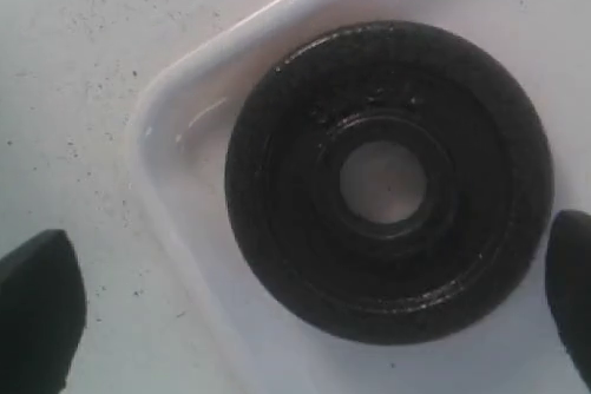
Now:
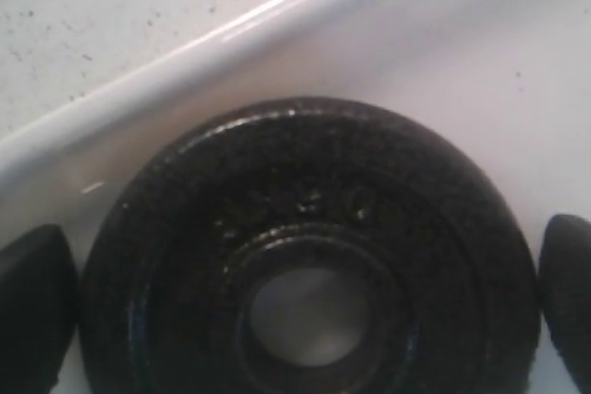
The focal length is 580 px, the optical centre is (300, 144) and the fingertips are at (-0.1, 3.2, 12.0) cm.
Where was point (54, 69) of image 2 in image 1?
[195, 23]
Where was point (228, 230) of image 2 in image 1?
[320, 118]
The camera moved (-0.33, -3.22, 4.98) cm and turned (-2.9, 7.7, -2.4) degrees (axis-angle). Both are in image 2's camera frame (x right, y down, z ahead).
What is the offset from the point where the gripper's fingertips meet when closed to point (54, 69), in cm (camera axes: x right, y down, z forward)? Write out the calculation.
Same point in image 1: (195, 23)
Lens distortion: small
Corrected for the turn = (195, 23) rotated by (2.9, -7.7, 2.4) degrees = (116, -19)
Disparity in y = -19 − 69 = -88 px
Pixels from centre = -19 − 144 = -163 px
Depth = (focal length × move down − pixels from centre × move ahead) ÷ disparity = (580 × (-3.22) − (-163) × 4.98) ÷ (-88) = (-1867.6 − (-811.74)) ÷ (-88) = -1055.86 ÷ (-88) = 12.0 cm
Right of the camera = (x − centre x) × depth ÷ focal length = (54 − 300) × 12.0 ÷ 580 = -5.1 cm
Down from the camera = (y − centre y) × depth ÷ focal length = (69 − 144) × 12.0 ÷ 580 = -1.6 cm
Offset = (right, down, depth) − fingertips = (-5.1, -1.6, 12.0) − (-0.1, 3.2, 12.0) = (-5.0, -4.8, 0.0) cm
Between the fingers? no
